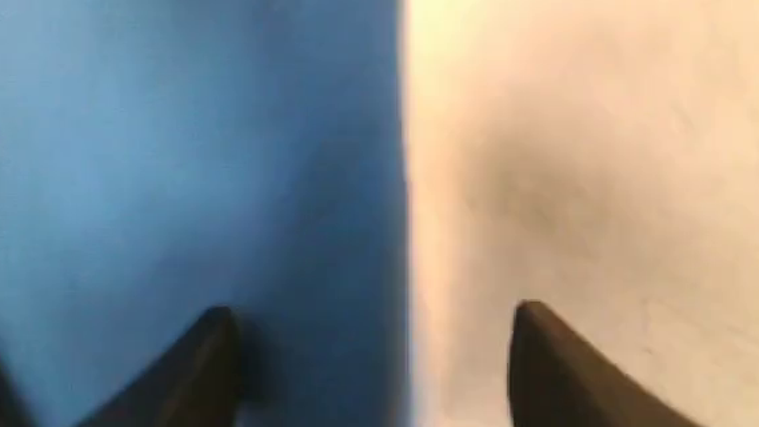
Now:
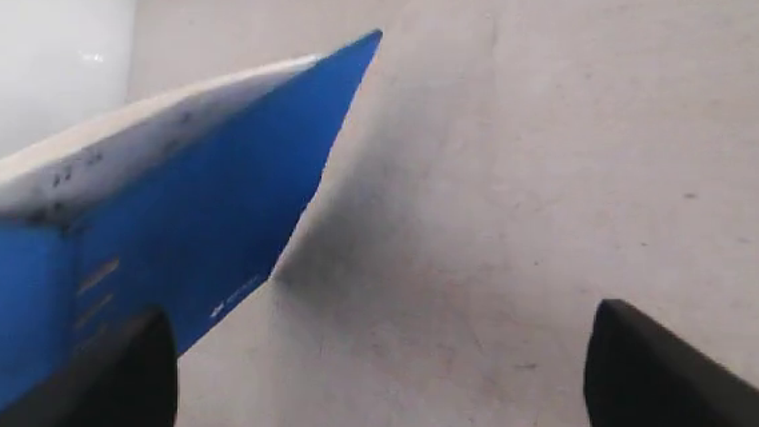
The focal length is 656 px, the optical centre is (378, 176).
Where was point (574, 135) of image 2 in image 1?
out of view
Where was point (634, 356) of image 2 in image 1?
on the gripper
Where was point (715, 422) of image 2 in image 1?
on the gripper
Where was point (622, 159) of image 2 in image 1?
out of view
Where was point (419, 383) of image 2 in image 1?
out of view
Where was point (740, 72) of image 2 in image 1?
out of view
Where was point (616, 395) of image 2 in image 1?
on the gripper
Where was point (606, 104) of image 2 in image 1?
out of view
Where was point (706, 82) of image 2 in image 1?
out of view
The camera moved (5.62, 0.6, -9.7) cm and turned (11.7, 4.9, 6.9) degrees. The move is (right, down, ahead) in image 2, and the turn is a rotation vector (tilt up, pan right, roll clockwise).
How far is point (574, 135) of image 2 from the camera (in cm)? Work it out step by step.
In image 1: out of view, so can't triangulate
Depth by eye ≈ 18.8 cm
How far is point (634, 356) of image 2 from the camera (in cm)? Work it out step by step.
In image 1: it moves with the camera, so can't triangulate
Depth by eye ≈ 10.1 cm
